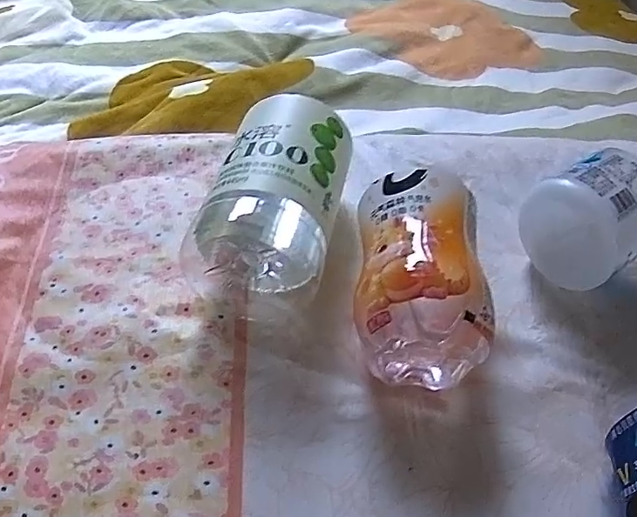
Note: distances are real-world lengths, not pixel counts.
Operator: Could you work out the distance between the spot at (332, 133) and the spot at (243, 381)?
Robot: I get 5.2 in.
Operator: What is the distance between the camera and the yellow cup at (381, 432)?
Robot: I can't answer that: there isn't a yellow cup in the photo.
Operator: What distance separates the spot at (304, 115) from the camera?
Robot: Roughly 12.6 in.
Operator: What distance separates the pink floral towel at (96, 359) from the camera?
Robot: Maybe 11.1 in.
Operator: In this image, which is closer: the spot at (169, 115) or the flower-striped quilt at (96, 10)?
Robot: The spot at (169, 115) is closest.
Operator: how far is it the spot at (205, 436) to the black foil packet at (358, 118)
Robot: I don't see a black foil packet.
